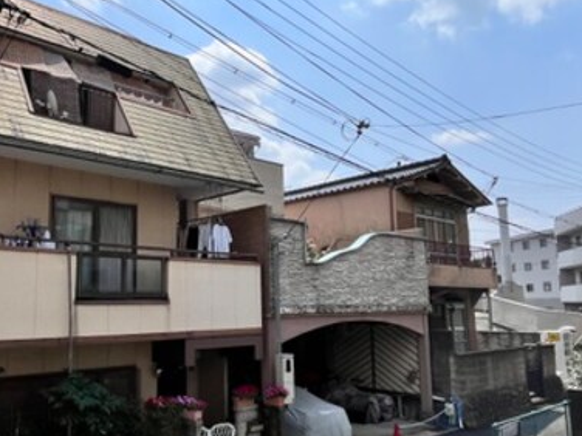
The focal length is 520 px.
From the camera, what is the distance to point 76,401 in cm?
672

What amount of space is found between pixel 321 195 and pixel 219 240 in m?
9.05

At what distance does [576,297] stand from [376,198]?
99.6 feet

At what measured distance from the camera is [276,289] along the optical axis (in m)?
10.6

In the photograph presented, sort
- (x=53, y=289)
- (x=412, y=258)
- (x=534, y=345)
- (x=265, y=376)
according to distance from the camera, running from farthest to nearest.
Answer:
(x=534, y=345)
(x=412, y=258)
(x=265, y=376)
(x=53, y=289)

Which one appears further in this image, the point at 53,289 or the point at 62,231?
the point at 62,231

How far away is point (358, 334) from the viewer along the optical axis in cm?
1651

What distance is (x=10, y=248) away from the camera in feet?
21.0

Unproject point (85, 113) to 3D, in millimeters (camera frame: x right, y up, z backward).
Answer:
(-3674, 1841, -8719)

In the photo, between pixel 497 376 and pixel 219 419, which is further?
pixel 497 376

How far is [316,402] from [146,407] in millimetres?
4536

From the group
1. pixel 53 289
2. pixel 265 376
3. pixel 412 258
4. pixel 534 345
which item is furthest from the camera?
pixel 534 345

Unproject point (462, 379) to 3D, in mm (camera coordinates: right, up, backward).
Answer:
(4677, -4654, -15518)

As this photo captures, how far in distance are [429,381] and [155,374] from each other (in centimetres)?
854

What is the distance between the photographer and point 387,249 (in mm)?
14398

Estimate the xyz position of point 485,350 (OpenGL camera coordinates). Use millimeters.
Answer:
(6128, -4395, -18023)

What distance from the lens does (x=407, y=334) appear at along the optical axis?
15.3 meters

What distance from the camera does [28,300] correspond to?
653cm

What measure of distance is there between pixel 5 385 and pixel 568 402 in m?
11.1

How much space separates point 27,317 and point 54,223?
2.13 meters

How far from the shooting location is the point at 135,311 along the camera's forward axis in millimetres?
7814

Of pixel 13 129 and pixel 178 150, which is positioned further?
pixel 178 150

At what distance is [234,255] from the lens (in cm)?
974
